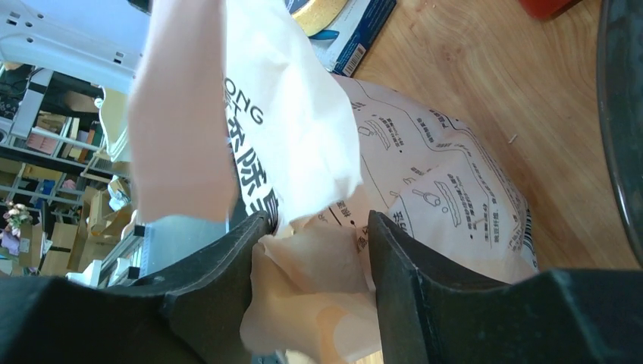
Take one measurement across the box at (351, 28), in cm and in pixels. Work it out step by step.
Physical size: about 5.8 cm
Edge pixels: (335, 18), (372, 42)
Size in pixels = sqrt((372 - 335)^2 + (42 - 18)^2) = 44 px
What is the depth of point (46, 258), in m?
3.006
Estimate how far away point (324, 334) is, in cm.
11.9
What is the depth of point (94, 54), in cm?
39.8
